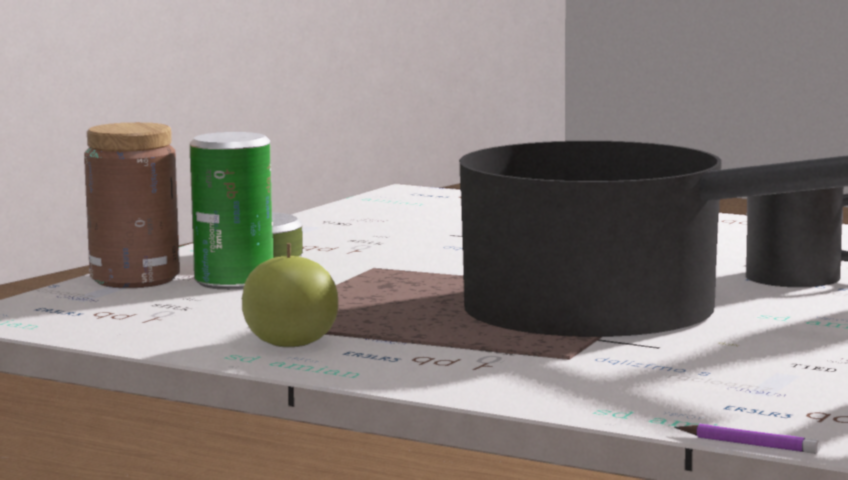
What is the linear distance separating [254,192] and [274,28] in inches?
163.78

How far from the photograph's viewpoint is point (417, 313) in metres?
1.49

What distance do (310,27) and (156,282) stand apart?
4.26 metres

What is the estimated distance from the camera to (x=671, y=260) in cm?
141.1

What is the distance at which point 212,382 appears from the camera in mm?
1340

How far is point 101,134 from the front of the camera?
61.88 inches

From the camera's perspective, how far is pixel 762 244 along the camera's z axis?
62.12 inches

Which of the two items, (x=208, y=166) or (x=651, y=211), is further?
(x=208, y=166)

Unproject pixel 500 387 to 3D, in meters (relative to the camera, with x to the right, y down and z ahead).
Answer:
(0.051, 0.098, 1.290)

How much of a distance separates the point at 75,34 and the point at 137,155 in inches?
143.03

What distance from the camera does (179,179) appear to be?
17.908ft

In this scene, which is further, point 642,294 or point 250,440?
point 250,440

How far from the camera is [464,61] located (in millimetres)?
6391

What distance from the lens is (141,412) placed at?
385.4 cm

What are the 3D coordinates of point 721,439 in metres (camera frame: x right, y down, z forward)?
(0.179, 0.120, 1.165)

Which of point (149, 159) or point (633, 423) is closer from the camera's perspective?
point (633, 423)

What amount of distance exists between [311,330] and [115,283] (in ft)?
0.91
